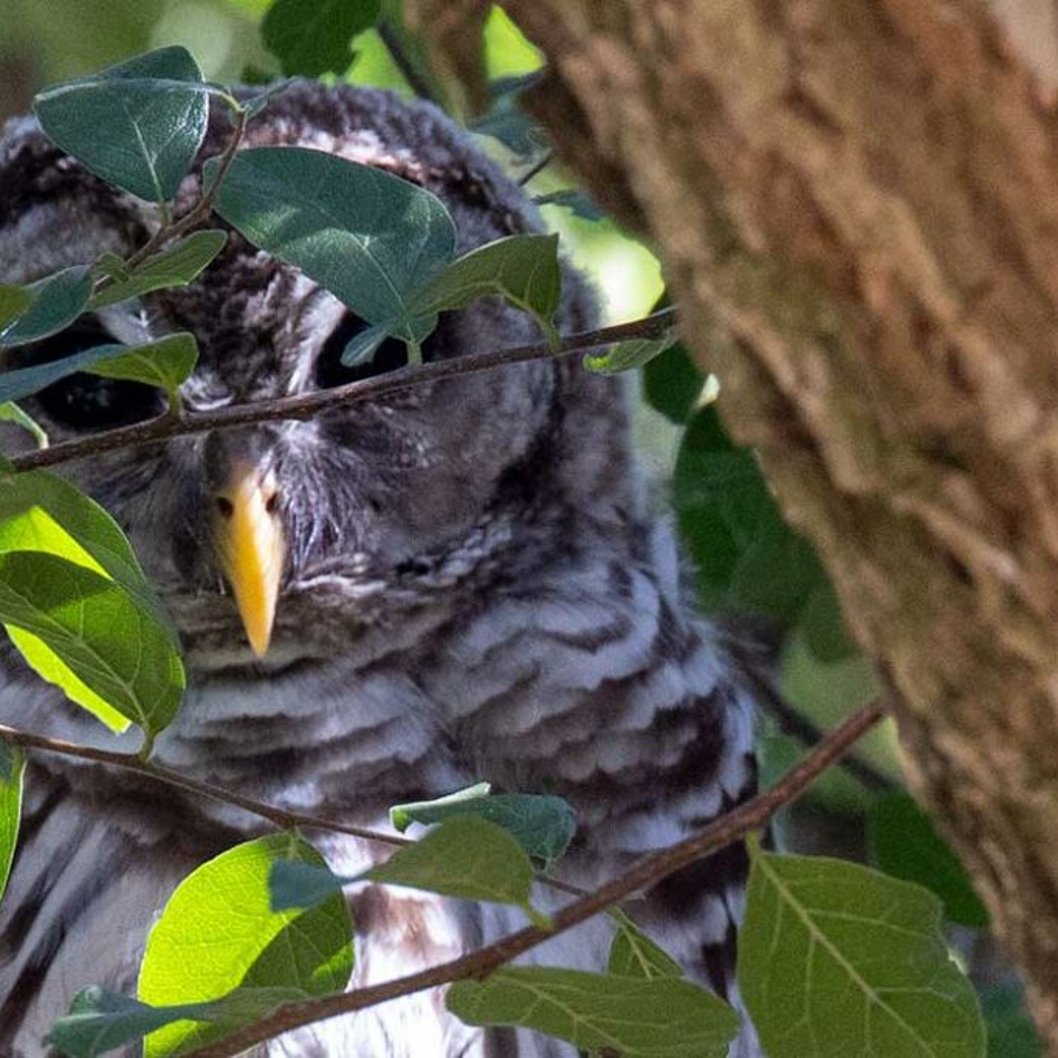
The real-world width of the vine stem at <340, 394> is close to 3 mm.
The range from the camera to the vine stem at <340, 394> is 589 mm.
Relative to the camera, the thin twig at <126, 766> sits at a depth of 580 mm.
